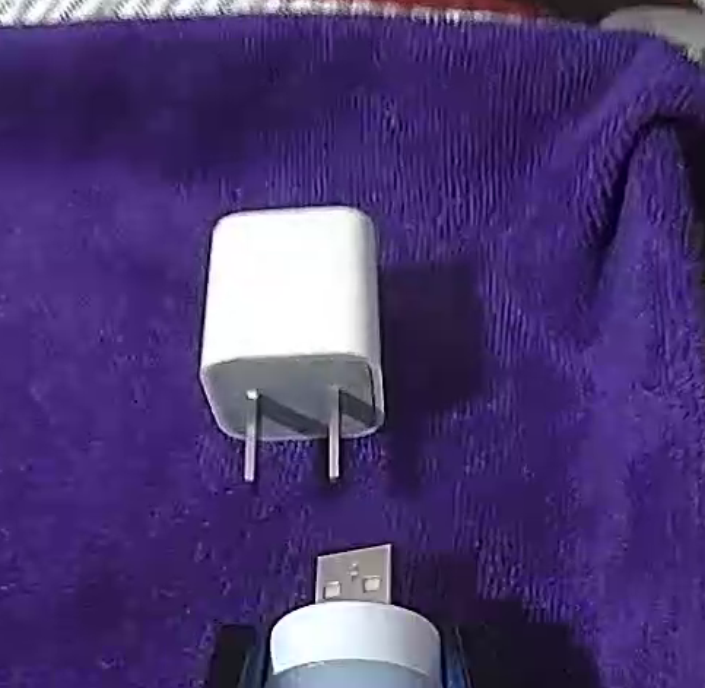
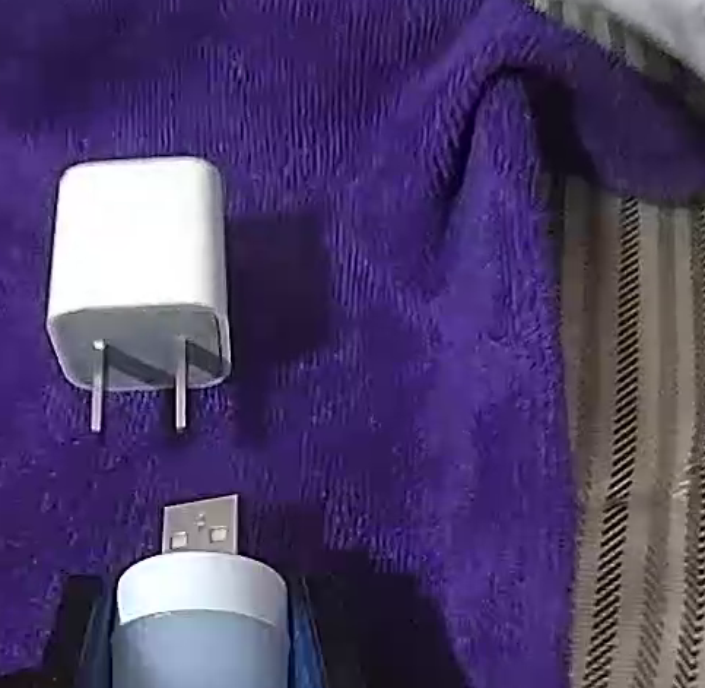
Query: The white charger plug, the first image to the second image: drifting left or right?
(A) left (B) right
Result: (A) left
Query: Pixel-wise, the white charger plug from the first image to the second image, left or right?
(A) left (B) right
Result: (A) left
